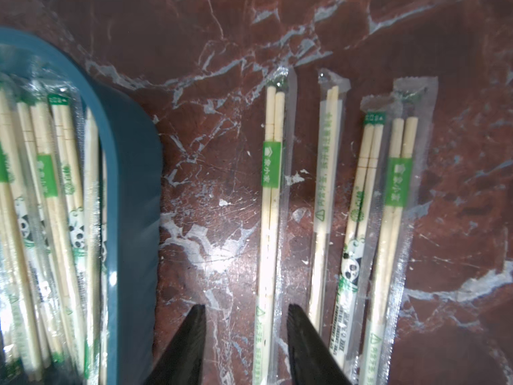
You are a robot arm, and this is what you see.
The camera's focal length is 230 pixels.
Q: the move, not forward, that aims the claw at the teal storage box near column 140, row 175? In cm, please.
A: left 5.4 cm / up 4.0 cm
Q: Suppose you drive the end effector forward by 8 cm. Would you still come up short of the teal storage box?
A: no
